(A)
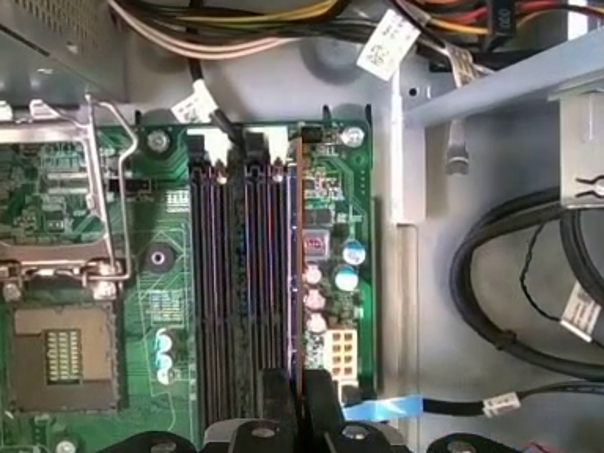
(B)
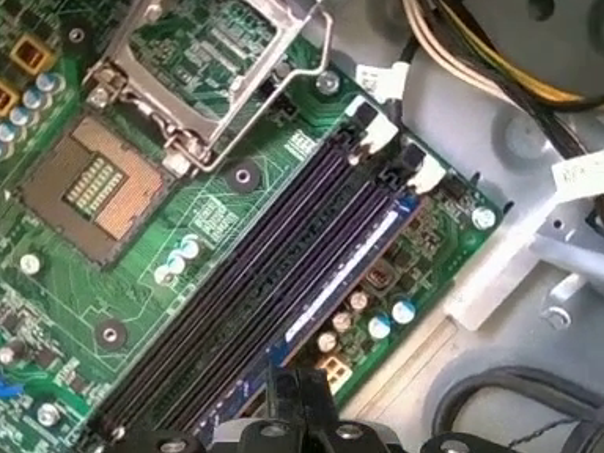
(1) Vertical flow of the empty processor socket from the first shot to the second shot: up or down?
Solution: up
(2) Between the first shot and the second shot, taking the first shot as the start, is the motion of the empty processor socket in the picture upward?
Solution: yes
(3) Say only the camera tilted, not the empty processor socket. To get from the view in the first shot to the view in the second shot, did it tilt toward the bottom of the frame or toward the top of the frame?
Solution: toward the bottom of the frame
